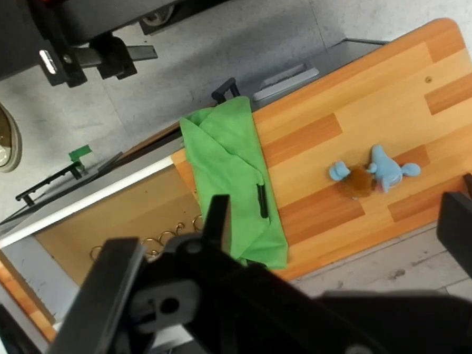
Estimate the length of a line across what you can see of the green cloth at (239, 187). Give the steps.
Actual size ≈ 10.1 cm
Edges: (199, 198), (269, 180)
Apparent size = √((269 − 199)² + (198 − 180)²) = 72 px
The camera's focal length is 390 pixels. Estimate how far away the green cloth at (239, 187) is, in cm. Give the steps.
Depth = focal length × actual size / apparent size = 390 × 10.1 / 72 = 54.7 cm
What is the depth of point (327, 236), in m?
0.548
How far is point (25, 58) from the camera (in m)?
0.376
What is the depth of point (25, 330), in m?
0.631
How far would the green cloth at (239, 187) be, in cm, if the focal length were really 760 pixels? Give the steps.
Depth = focal length × actual size / apparent size = 760 × 10.1 / 72 = 106.6 cm
